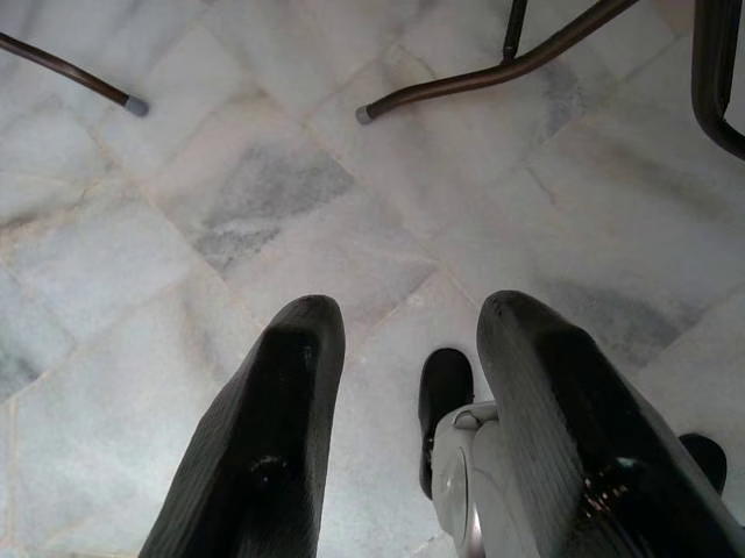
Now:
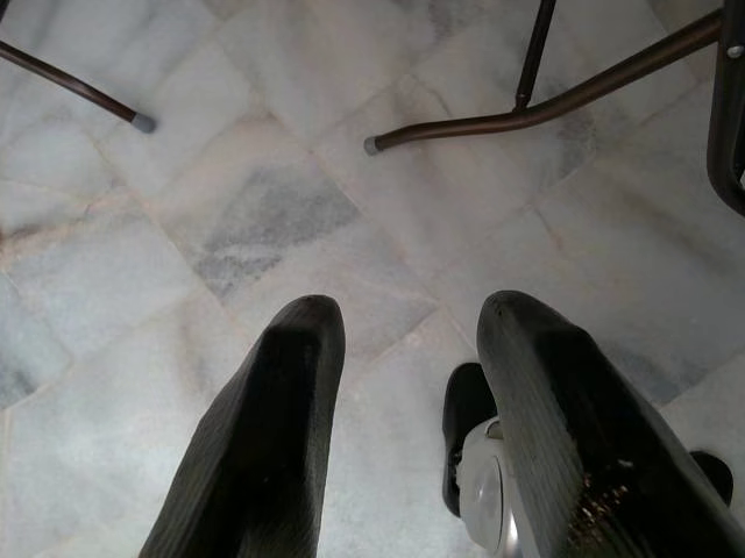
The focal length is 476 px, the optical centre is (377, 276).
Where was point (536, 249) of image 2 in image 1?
[530, 205]
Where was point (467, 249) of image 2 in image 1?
[463, 209]
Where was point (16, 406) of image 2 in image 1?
[21, 392]
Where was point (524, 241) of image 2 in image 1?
[518, 198]
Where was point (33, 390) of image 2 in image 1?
[37, 375]
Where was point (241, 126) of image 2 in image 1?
[233, 104]
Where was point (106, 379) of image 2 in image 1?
[111, 360]
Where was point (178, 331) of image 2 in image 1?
[181, 308]
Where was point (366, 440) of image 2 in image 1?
[374, 402]
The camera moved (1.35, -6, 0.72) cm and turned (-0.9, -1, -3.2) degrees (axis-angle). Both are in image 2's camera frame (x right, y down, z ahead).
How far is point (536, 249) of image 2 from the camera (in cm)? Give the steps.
Match in image 1: (530, 205)
Lens distortion: small
Without the rotation = (530, 205) rotated by (0.9, 1, 3.2) degrees = (544, 206)
Parallax in y = 206 - 249 = -43 px
Pixels from centre = 206 - 276 = -70 px
Depth = (focal length * move down - pixels from centre * move ahead) / parallax = (476 * (-6) - (-70) * 0.72) / (-43) = (-2856 - (-50.4)) / (-43) = -2805.6 / (-43) = 65.2 cm
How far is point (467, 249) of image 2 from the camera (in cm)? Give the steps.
Match in image 1: (463, 209)
Lens distortion: small
Without the rotation = (463, 209) rotated by (0.9, 1, 3.2) degrees = (476, 206)
Parallax in y = 206 - 249 = -43 px
Pixels from centre = 206 - 276 = -70 px
Depth = (focal length * move down - pixels from centre * move ahead) / parallax = (476 * (-6) - (-70) * 0.72) / (-43) = (-2856 - (-50.4)) / (-43) = -2805.6 / (-43) = 65.2 cm
